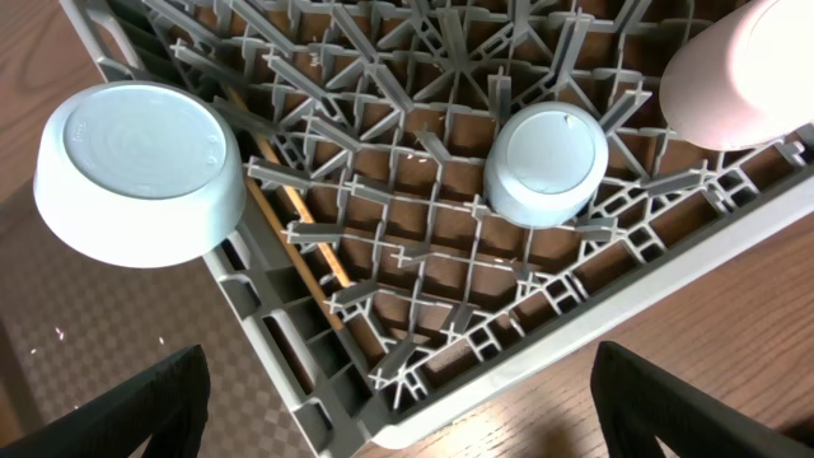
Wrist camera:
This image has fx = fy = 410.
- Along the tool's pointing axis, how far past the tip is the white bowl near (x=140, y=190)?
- Around 138 mm forward.
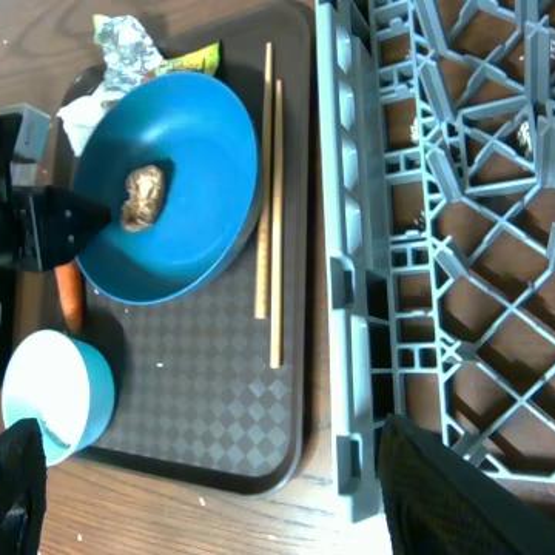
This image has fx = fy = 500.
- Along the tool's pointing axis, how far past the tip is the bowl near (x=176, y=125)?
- Around 411 mm forward.
